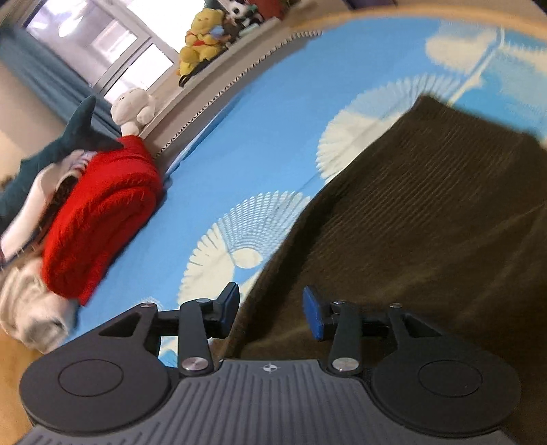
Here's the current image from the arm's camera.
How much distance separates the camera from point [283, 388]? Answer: From where the picture was taken, point [283, 388] is about 0.050 metres away.
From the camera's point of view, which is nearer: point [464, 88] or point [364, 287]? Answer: In this photo, of point [464, 88] and point [364, 287], the one closer to the camera is point [364, 287].
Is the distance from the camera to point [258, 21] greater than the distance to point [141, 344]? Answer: yes
